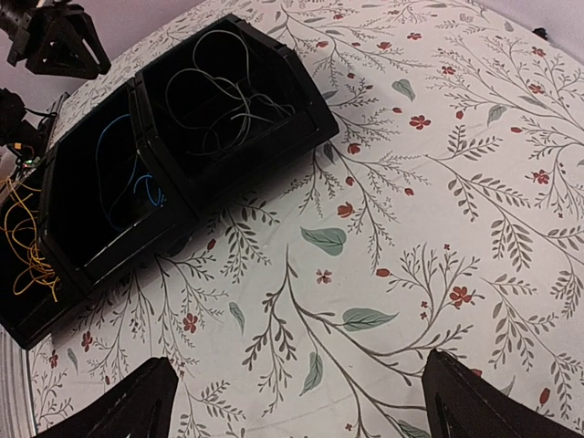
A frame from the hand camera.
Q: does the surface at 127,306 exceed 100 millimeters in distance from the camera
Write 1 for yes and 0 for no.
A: 1
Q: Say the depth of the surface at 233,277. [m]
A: Approximately 0.216 meters.
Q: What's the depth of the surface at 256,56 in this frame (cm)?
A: Maybe 25.1 centimeters.
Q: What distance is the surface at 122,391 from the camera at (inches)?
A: 2.7 inches or so.
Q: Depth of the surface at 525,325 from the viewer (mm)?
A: Somewhere near 141 millimeters.
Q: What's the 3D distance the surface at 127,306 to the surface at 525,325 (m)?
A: Straight line: 0.293 meters.
